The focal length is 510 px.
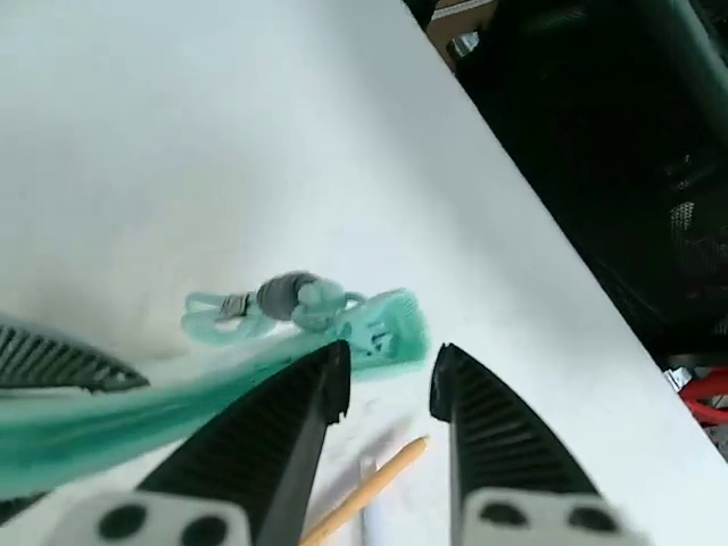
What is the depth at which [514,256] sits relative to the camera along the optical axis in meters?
0.436

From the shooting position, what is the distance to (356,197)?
1.304 feet

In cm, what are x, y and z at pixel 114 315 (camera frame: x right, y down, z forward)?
(-15.9, 2.6, 31.4)

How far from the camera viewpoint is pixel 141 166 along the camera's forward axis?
1.130 feet

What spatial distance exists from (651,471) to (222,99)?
0.456 m

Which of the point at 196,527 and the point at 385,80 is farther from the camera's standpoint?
the point at 385,80

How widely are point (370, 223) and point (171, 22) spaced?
0.208 m

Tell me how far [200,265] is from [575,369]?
0.308m

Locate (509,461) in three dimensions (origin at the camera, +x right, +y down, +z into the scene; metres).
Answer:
(0.023, 0.033, 0.090)

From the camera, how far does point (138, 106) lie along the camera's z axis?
1.163 feet

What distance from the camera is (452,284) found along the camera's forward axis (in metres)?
0.408

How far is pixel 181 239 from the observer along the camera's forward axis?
1.121 feet

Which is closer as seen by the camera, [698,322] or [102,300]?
[102,300]

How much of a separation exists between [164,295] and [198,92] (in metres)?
0.152

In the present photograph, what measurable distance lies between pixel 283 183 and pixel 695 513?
0.440m

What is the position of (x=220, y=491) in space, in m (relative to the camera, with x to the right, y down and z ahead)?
(-0.025, 0.035, 0.082)

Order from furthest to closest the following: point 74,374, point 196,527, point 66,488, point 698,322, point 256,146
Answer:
1. point 698,322
2. point 256,146
3. point 66,488
4. point 74,374
5. point 196,527

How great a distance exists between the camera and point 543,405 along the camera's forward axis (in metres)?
0.410

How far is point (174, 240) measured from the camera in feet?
1.115

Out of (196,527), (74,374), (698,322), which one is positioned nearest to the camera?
(196,527)

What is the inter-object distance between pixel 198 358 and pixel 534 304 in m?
0.269

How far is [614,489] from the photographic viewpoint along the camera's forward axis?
1.358ft

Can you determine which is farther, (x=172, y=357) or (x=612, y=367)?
(x=612, y=367)
